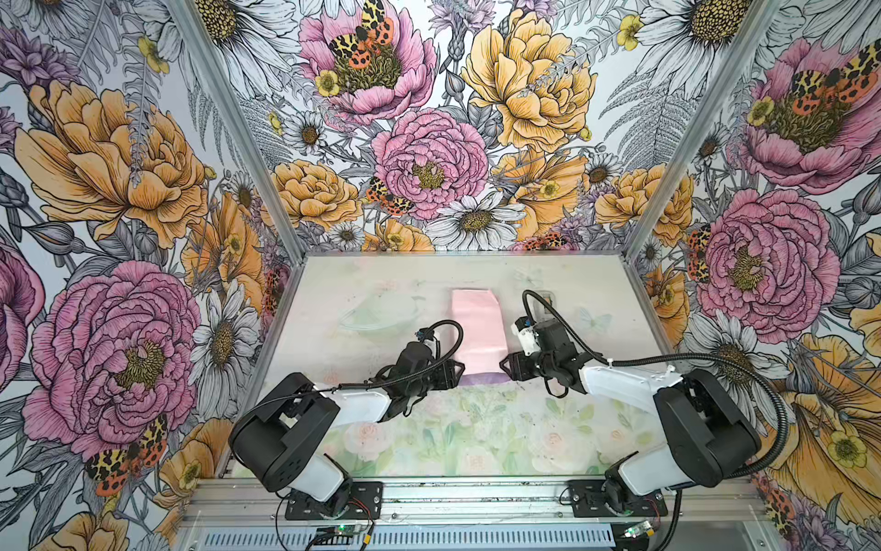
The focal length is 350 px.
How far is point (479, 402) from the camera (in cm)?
89.9
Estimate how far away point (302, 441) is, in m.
0.445
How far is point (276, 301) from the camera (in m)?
1.144
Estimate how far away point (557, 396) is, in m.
0.769
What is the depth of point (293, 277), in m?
1.249
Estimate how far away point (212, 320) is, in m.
0.830
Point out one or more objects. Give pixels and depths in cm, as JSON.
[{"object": "aluminium front rail", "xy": [441, 504], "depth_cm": 76.5}]
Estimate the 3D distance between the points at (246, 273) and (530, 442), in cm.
87.6
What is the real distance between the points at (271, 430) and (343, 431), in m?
0.421
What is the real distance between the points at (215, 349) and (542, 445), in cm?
81.8
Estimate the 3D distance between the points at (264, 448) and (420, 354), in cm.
33.0
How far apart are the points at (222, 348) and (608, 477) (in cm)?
92.6
